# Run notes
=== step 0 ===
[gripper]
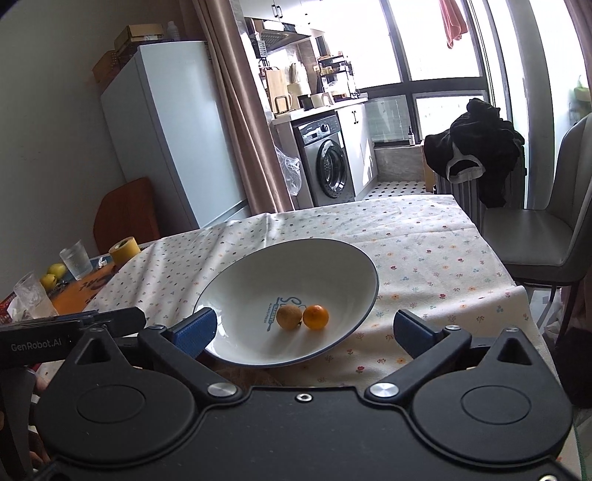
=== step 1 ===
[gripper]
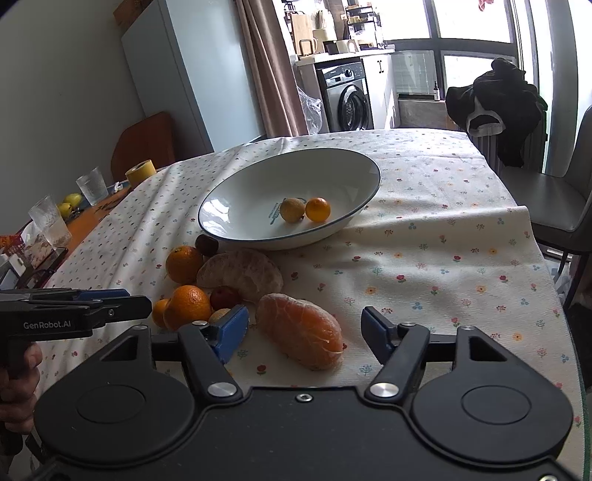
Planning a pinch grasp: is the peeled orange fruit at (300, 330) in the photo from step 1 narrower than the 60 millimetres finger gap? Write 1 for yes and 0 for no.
1

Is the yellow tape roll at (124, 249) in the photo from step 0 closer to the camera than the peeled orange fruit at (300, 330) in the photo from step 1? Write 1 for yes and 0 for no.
0

